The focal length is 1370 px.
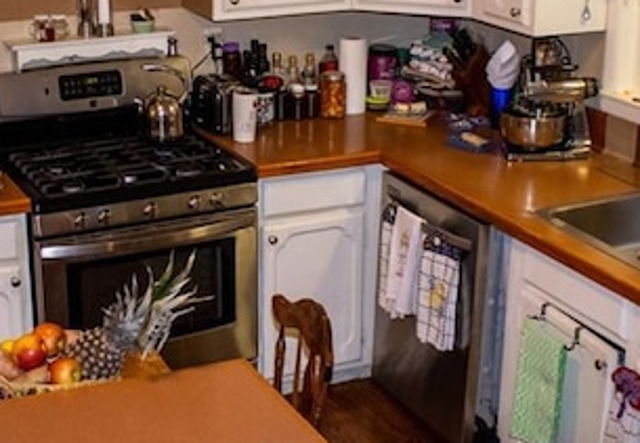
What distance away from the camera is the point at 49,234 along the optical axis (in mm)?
4200

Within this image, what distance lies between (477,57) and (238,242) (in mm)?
1162

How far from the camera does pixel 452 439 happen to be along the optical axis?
4.47 m

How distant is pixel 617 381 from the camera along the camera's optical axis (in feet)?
12.0

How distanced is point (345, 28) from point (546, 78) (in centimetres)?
99

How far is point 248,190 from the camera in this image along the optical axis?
4464 mm

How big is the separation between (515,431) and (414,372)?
0.57 metres

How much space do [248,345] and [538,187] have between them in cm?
113

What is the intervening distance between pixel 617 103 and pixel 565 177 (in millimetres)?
359

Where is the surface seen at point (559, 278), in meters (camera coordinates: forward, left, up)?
(3.90, -0.68, -0.16)

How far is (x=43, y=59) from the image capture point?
465 cm

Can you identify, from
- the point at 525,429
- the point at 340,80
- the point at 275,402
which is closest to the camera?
the point at 275,402

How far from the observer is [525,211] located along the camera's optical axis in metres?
4.07

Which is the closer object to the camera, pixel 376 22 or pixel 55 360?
pixel 55 360

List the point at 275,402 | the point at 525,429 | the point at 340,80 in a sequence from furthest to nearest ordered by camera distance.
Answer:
the point at 340,80 → the point at 525,429 → the point at 275,402

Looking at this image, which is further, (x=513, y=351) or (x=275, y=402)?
(x=513, y=351)

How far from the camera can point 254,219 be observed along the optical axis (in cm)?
452

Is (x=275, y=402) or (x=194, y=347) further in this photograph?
(x=194, y=347)

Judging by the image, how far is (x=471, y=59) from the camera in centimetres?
501

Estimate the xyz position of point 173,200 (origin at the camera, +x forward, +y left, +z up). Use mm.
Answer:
(4344, 468, 67)

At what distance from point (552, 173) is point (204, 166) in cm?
113

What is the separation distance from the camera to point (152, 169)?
442 centimetres
